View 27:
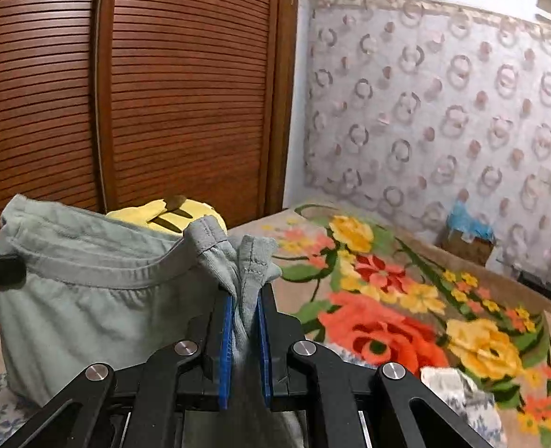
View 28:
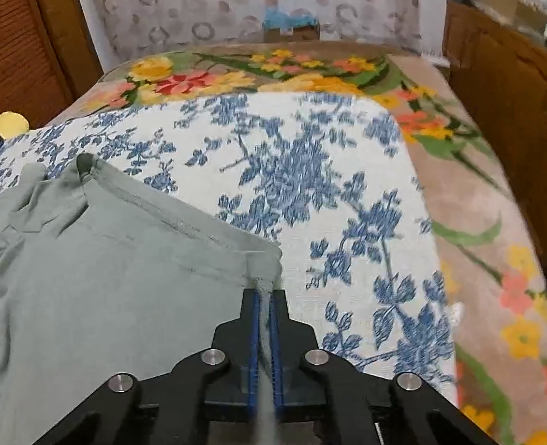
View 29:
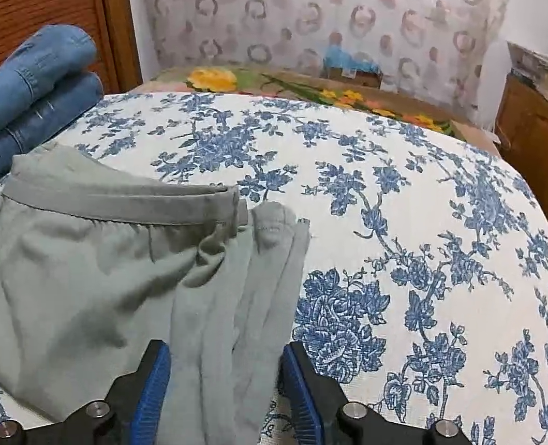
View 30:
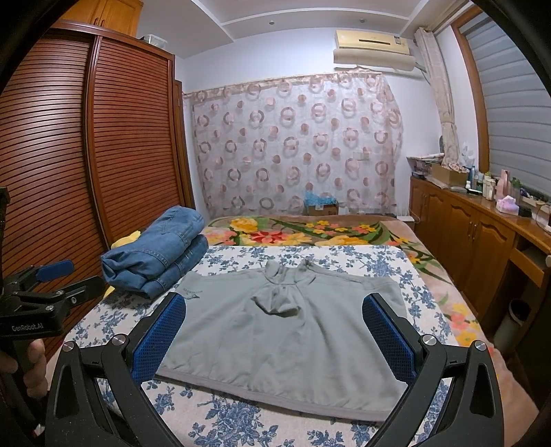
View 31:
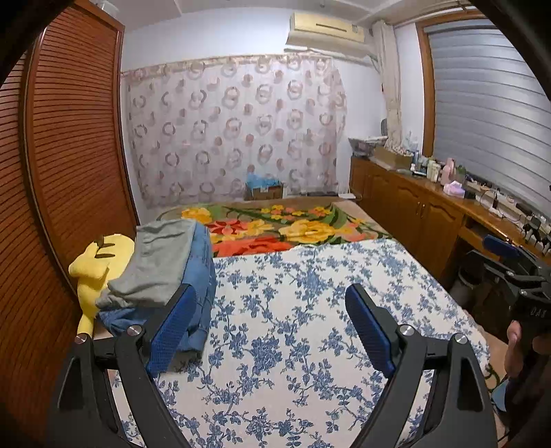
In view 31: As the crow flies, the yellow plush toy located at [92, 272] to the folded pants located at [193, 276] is 0.4m.
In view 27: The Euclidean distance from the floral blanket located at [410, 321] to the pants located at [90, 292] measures 0.8m.
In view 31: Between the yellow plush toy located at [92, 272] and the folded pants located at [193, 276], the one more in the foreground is the folded pants.
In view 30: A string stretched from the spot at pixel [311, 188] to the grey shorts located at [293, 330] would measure 1.9m.
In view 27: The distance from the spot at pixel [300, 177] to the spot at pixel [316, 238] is 1.2m.
